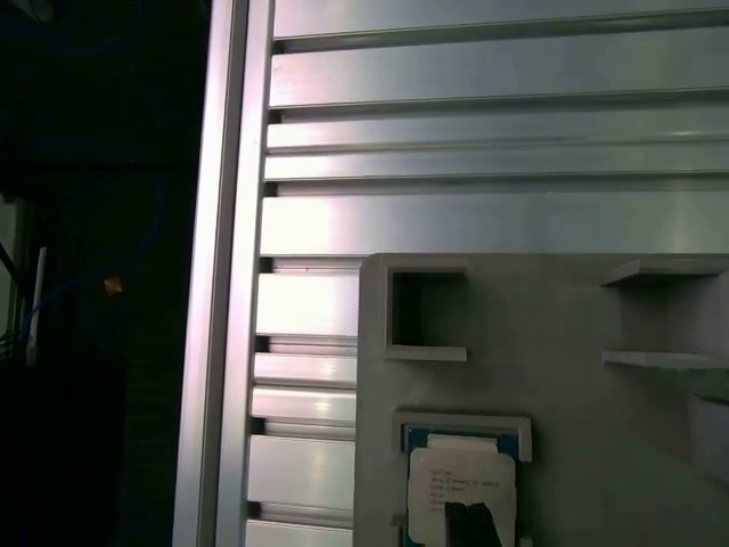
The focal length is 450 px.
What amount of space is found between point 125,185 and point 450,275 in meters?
1.165

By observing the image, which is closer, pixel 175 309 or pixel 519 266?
pixel 519 266

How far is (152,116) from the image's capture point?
114.9 cm

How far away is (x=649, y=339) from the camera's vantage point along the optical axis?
0.633ft

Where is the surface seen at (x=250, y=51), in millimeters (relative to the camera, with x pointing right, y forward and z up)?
(-61, 237, 120)

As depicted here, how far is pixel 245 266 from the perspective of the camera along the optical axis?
22.5cm

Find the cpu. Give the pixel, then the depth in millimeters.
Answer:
[461, 484], 185 millimeters

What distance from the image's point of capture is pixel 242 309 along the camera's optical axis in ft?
0.732

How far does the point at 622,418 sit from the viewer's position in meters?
0.192

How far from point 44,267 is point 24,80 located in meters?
0.518

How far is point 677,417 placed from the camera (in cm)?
18.9

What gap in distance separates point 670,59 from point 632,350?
137mm

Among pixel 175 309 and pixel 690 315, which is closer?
pixel 690 315

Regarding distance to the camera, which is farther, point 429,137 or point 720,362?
point 429,137

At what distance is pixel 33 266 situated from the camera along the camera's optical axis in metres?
1.144

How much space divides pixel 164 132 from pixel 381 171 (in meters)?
1.101

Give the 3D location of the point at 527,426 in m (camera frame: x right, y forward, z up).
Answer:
(0.068, 0.187, -0.062)

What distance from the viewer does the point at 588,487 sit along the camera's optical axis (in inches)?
7.51
